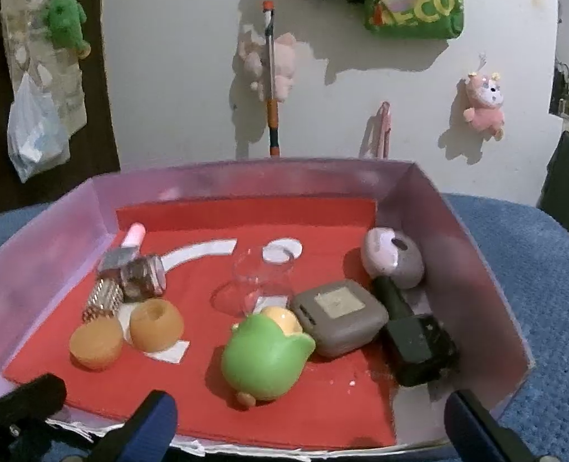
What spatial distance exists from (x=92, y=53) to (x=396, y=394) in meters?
1.439

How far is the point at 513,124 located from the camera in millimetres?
1076

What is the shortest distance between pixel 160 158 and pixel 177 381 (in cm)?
130.9

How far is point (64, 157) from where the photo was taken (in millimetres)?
862

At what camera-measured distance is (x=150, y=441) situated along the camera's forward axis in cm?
8.1

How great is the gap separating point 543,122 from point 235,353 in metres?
1.476

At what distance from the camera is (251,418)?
147 millimetres

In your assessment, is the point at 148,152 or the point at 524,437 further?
the point at 148,152

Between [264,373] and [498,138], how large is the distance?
4.154 feet

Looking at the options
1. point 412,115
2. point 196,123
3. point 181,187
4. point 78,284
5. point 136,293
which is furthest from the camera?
point 196,123

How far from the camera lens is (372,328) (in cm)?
17.4

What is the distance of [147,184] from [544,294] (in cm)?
36.6

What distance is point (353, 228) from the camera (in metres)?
0.293

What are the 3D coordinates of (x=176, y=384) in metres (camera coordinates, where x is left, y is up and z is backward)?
(0.061, -0.082, -0.167)

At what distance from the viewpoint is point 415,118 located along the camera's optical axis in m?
1.143

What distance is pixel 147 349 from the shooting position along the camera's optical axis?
18.7cm

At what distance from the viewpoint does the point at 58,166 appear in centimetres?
95.2

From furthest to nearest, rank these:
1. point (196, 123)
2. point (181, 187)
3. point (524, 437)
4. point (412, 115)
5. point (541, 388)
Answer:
point (196, 123) → point (412, 115) → point (181, 187) → point (541, 388) → point (524, 437)

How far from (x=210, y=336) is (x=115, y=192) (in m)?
0.202

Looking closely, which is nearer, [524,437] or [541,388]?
[524,437]

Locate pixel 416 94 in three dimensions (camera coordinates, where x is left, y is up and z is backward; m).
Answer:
(-0.455, 0.512, -1.103)

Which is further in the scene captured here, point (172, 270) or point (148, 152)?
point (148, 152)

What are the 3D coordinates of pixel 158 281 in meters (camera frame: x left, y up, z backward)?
(0.091, -0.034, -0.233)
